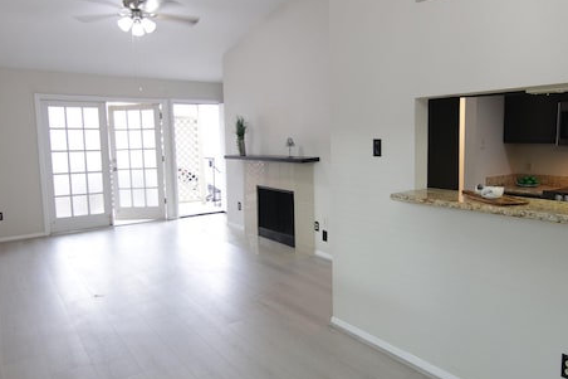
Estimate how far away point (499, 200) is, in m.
1.998
